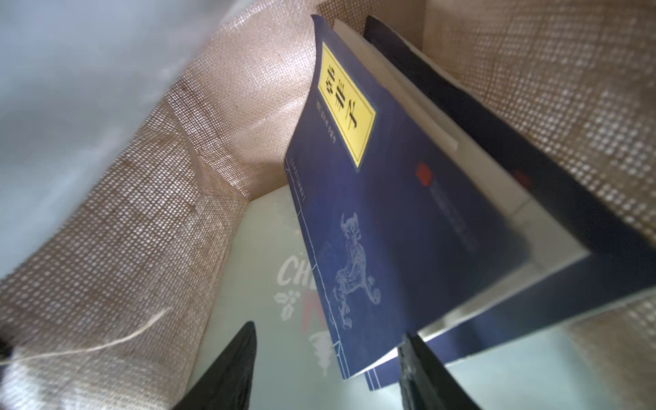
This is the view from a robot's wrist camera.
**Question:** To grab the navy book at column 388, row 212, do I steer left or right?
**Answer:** right

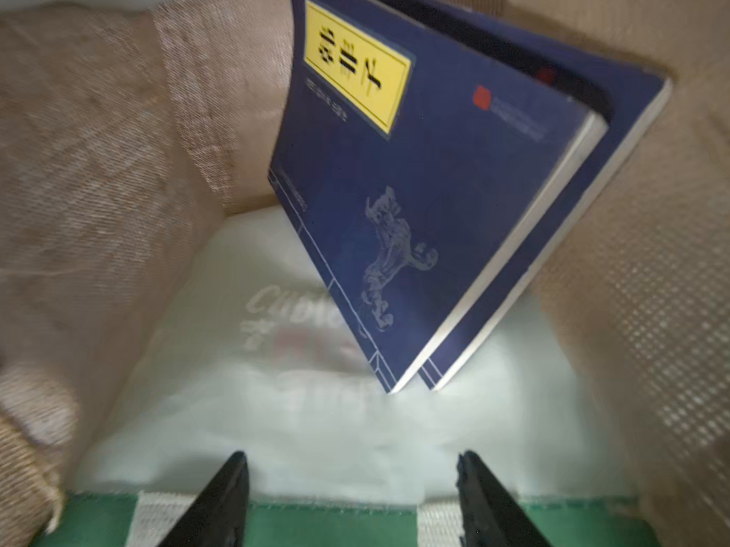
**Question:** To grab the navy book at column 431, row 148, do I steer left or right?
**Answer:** right

